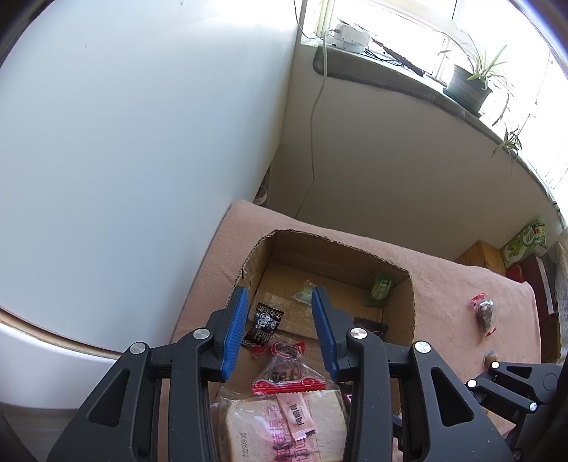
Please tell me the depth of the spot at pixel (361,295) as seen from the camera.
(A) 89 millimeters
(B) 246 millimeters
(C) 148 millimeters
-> B
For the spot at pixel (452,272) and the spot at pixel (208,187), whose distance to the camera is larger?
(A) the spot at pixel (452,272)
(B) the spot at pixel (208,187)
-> A
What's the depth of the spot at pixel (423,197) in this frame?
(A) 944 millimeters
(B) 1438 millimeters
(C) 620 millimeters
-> C
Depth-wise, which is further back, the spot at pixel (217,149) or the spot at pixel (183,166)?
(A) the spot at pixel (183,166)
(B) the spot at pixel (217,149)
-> B
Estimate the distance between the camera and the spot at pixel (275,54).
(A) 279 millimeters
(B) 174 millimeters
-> A
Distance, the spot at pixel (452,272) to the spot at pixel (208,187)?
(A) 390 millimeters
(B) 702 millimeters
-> A
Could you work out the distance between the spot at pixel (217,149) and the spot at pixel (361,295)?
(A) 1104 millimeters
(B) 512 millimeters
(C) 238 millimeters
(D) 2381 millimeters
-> C
